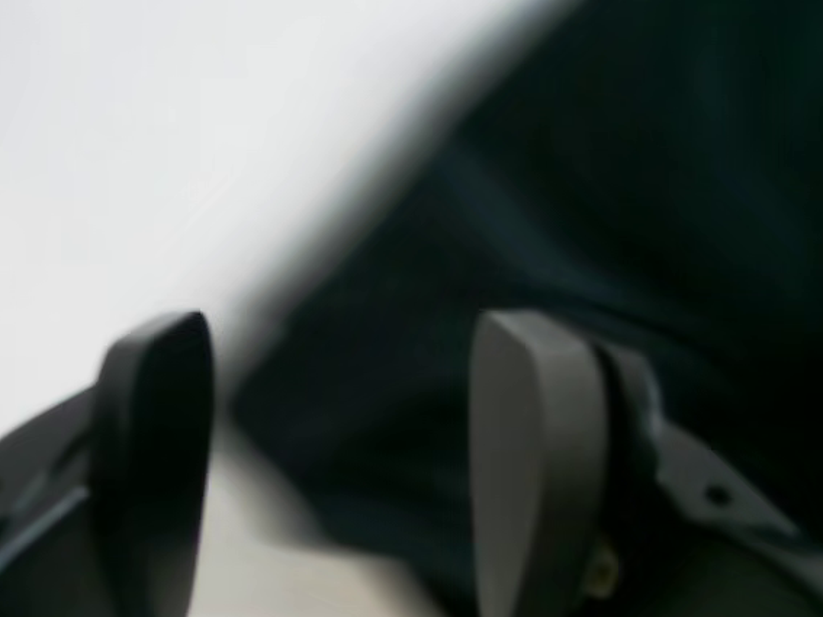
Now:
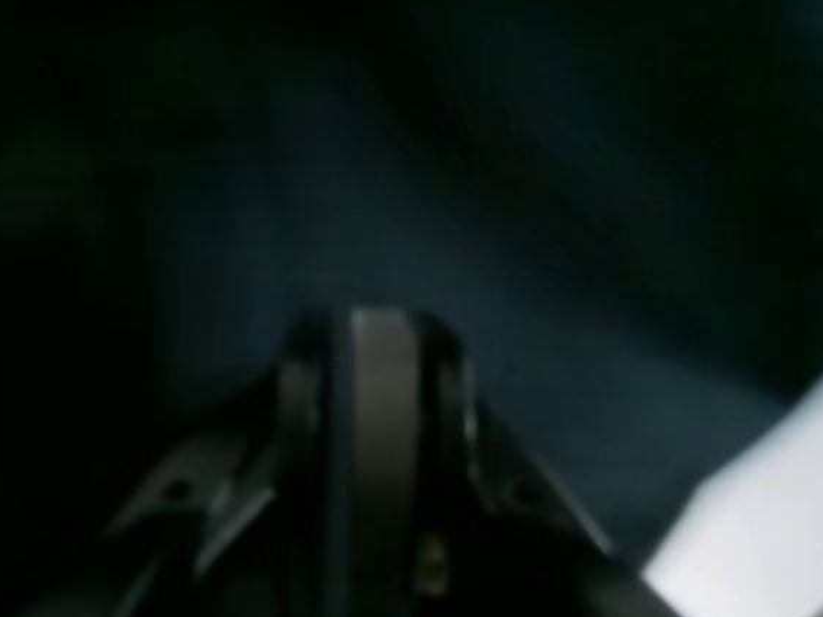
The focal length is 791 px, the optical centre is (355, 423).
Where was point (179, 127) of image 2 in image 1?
[775, 450]
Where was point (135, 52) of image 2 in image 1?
[742, 398]
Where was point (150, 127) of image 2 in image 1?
[755, 451]
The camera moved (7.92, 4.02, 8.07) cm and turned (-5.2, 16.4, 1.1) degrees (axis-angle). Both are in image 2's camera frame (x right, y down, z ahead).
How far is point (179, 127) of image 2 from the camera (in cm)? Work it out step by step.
Match in image 1: (775, 450)
Lens distortion: small
With the camera's turn undone = (775, 450) rotated by (5.2, -16.4, -1.1) degrees = (517, 373)
Disparity in x = 517 - 179 = 338 px
Pixels from centre = 517 - 355 = 162 px
Depth = (focal length × move right - pixels from centre × move ahead) / disparity = (791 × 7.92 - 162 × 8.07) / 338 = (6264.72 - 1307.34) / 338 = 4957.38 / 338 = 14.7 cm
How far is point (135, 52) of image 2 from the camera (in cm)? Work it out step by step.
Match in image 1: (742, 398)
Lens distortion: small
With the camera's turn undone = (742, 398) rotated by (5.2, -16.4, -1.1) degrees = (490, 326)
Disparity in x = 490 - 135 = 355 px
Pixels from centre = 490 - 355 = 135 px
Depth = (focal length × move right - pixels from centre × move ahead) / disparity = (791 × 7.92 - 135 × 8.07) / 355 = (6264.72 - 1089.45) / 355 = 5175.27 / 355 = 14.6 cm
